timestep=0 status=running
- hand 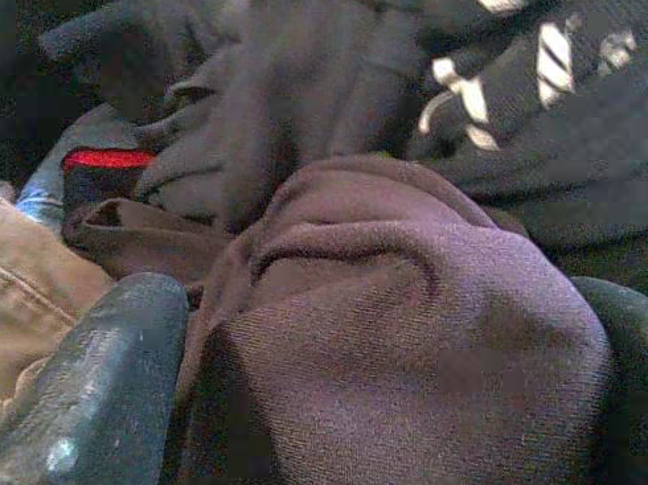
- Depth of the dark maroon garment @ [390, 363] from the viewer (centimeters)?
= 8.3
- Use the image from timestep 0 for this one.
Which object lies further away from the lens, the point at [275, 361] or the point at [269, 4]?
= point at [269, 4]
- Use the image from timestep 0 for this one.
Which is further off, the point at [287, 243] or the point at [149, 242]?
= point at [149, 242]
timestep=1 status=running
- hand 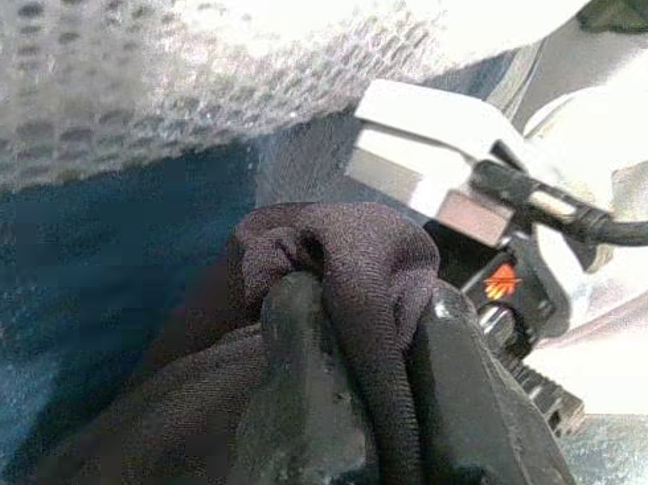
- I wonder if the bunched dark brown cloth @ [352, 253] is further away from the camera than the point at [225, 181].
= no
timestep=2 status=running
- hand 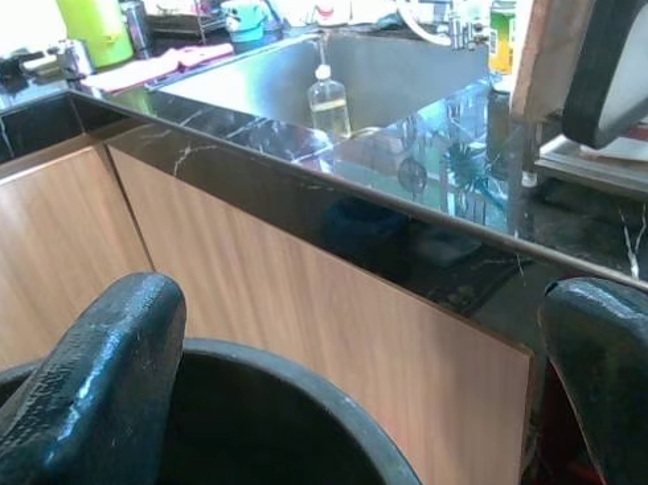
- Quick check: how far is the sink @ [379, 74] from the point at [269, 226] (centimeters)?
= 55.9
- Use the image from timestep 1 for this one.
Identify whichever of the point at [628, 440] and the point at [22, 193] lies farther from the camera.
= point at [628, 440]
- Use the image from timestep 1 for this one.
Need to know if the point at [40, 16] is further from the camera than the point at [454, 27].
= no
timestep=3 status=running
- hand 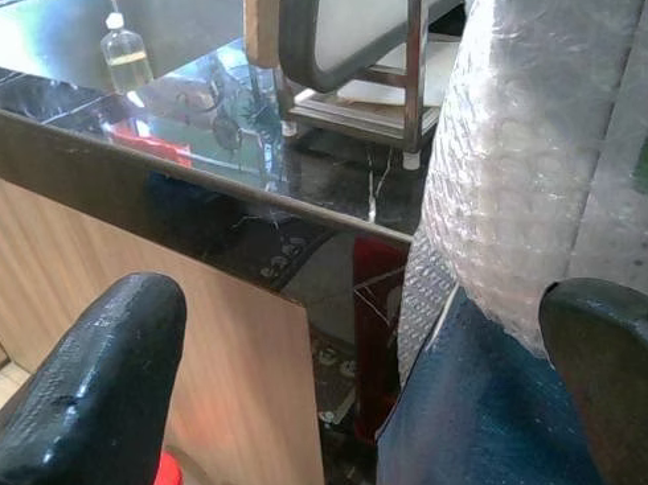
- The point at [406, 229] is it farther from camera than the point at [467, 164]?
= yes
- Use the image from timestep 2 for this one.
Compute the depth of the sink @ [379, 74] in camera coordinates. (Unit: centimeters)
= 111.6
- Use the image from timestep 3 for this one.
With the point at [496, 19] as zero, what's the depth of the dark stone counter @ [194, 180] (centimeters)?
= 32.6
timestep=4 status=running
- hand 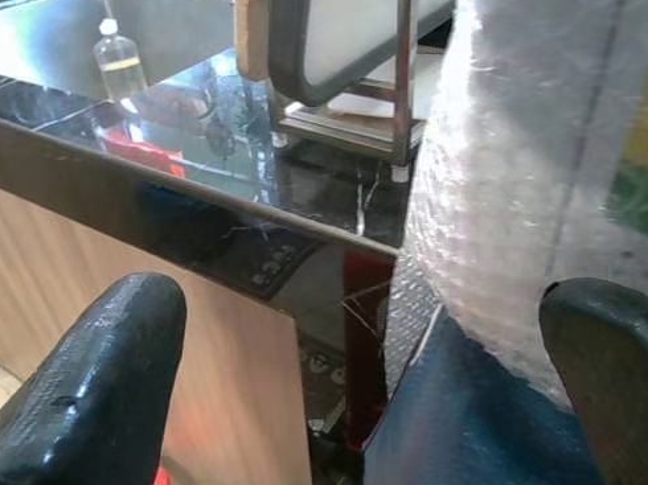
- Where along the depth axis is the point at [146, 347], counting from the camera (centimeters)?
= 7.7
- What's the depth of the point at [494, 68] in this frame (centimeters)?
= 10.3
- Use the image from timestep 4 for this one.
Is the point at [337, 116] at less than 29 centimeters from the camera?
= no
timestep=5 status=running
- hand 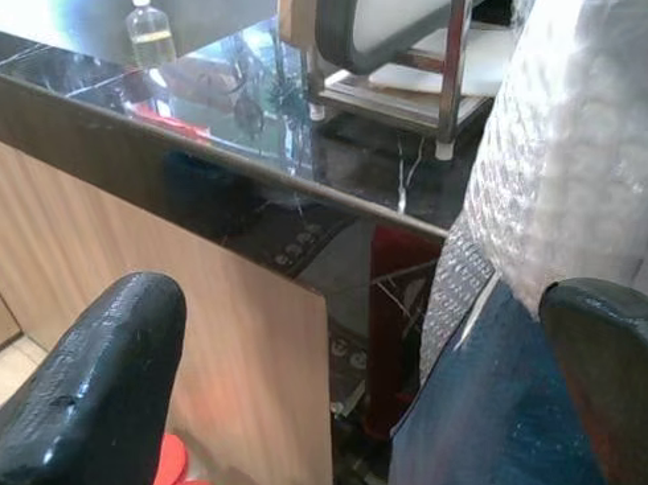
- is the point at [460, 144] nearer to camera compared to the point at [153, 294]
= no
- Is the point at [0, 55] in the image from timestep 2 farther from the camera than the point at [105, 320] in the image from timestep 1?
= yes
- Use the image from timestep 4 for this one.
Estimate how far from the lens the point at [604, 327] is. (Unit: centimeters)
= 8.1
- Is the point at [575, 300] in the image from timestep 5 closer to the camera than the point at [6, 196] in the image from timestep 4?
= yes
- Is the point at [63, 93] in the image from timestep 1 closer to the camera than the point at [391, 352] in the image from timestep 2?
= yes
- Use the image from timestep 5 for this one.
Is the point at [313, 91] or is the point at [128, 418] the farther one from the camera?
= point at [313, 91]
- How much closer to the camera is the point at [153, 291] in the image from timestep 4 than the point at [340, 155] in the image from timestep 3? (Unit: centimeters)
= 32.0
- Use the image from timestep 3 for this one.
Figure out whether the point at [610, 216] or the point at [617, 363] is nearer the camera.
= point at [617, 363]
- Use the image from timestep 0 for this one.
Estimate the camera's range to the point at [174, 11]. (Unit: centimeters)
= 25.7
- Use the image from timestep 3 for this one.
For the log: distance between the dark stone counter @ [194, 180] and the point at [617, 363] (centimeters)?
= 38.5
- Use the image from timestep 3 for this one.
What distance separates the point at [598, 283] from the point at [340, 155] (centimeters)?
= 32.7
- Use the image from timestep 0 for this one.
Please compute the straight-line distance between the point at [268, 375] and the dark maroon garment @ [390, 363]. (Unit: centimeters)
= 2.0
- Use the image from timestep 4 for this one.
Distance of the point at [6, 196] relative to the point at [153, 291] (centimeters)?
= 70.3
